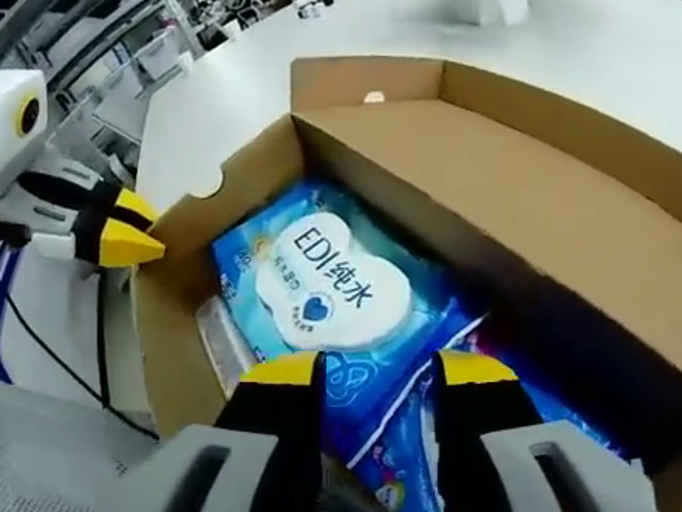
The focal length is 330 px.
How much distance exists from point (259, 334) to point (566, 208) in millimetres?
175

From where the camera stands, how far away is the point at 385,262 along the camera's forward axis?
176 mm

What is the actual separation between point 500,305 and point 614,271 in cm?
5.0

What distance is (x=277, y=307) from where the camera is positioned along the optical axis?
0.18m

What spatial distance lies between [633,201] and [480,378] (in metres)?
0.16

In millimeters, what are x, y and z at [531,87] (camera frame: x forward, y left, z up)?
(188, -140, 122)

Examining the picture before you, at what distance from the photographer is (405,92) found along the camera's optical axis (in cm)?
24.9

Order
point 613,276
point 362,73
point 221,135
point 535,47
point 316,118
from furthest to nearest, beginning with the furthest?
point 221,135 > point 535,47 > point 362,73 > point 316,118 > point 613,276

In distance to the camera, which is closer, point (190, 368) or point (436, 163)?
point (436, 163)

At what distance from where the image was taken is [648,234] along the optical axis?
0.10 metres

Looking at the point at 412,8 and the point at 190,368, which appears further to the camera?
the point at 412,8

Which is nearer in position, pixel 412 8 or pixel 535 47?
pixel 535 47

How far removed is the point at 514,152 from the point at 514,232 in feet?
0.33

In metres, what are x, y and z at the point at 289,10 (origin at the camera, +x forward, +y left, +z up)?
(1.025, 0.237, 0.967)

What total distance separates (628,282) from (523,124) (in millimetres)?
174

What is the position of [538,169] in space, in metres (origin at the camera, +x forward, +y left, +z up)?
(0.154, -0.110, 0.046)

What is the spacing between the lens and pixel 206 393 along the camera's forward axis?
165mm

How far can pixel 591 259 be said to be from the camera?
9.0 cm

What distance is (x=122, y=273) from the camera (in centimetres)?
175.7

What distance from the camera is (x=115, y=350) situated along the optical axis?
1463 mm

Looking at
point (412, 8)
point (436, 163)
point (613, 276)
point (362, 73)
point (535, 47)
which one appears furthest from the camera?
point (412, 8)

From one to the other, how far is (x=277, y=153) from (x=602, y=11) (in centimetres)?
59.8

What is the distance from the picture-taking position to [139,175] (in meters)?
0.54
